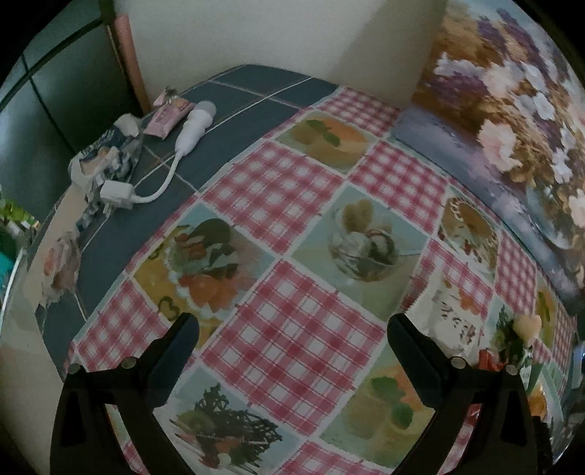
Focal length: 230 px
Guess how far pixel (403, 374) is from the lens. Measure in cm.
16.9 cm
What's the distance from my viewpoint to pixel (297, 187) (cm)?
25.0 cm
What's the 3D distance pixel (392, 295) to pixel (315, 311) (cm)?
7.8 cm
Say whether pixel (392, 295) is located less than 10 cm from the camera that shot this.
no
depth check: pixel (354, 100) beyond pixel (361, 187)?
yes
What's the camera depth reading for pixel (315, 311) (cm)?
19.4 cm
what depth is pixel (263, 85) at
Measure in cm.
36.5 cm
